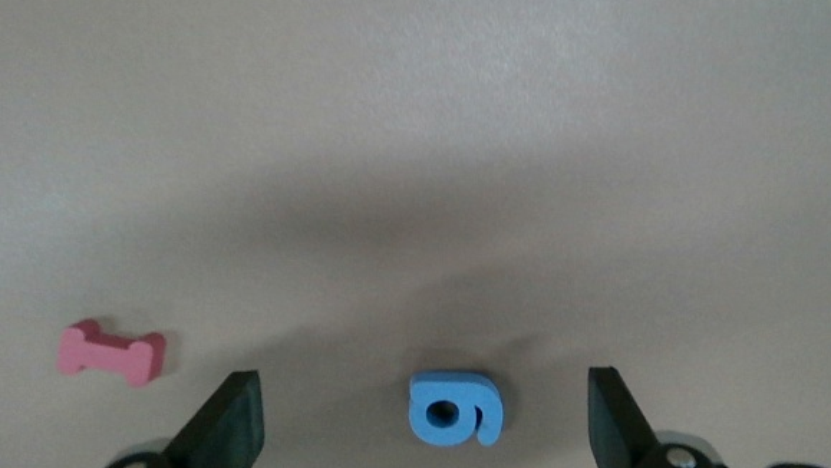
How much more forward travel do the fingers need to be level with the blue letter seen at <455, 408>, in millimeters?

32 mm or so.

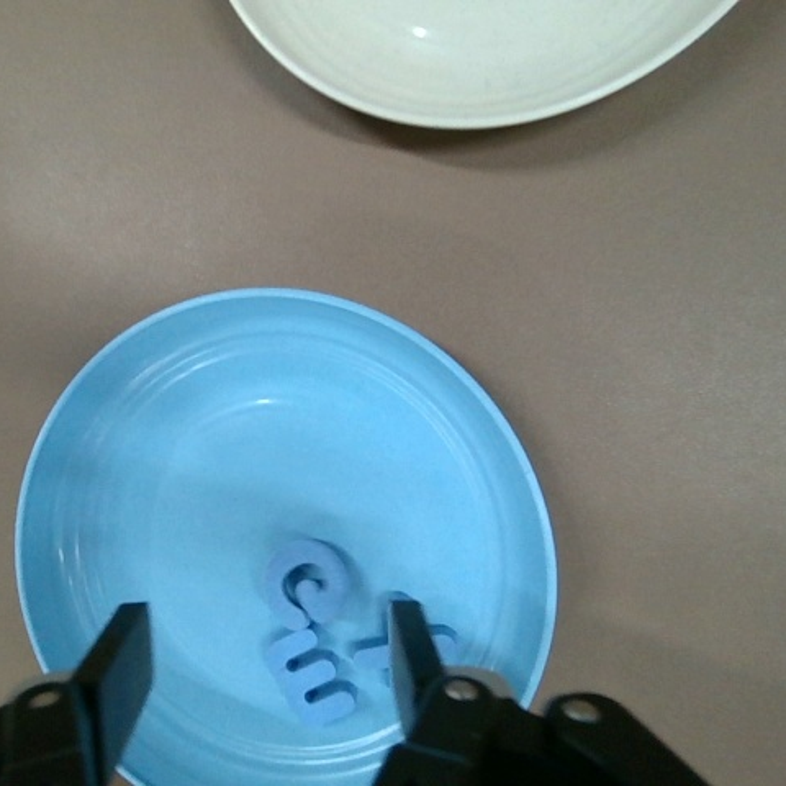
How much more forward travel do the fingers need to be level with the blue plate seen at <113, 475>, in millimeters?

86 mm or so.

